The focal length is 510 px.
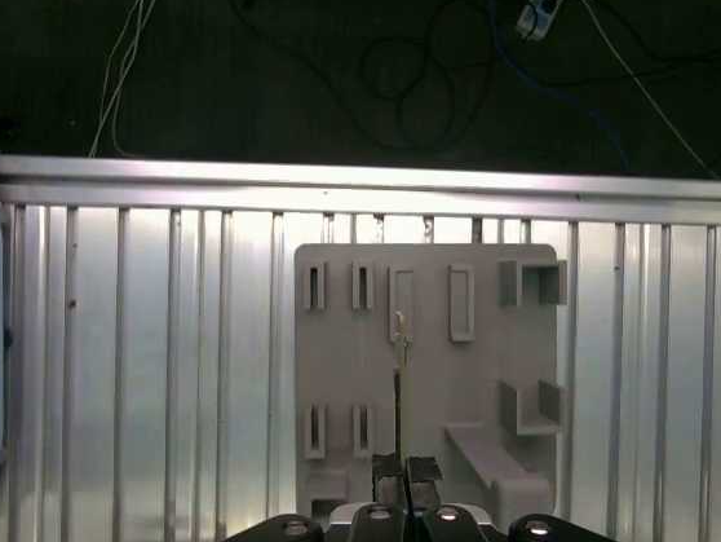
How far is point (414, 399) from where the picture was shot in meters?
0.399

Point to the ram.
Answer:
(399, 379)

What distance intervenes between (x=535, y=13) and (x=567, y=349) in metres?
1.115

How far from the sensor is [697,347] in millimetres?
416

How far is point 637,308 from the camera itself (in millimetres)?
416

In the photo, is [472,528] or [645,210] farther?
[645,210]

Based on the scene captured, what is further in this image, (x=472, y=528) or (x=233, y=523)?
(x=233, y=523)

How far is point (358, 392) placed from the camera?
397mm

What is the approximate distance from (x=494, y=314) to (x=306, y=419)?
0.165 meters

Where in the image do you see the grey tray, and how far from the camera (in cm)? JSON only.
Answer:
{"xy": [476, 365], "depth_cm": 40.1}

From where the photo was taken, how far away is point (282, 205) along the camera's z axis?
0.407 m

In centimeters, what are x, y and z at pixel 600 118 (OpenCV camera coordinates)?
(59.8, -38.1, 126.7)

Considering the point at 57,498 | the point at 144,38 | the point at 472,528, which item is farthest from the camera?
the point at 144,38

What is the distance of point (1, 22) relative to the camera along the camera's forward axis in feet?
4.017

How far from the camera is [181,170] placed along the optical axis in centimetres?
40.3

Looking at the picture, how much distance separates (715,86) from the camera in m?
1.280

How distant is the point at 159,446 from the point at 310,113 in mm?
987

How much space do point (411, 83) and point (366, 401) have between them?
1024 mm

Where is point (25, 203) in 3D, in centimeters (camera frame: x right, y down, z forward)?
(-26.1, -5.2, 40.1)
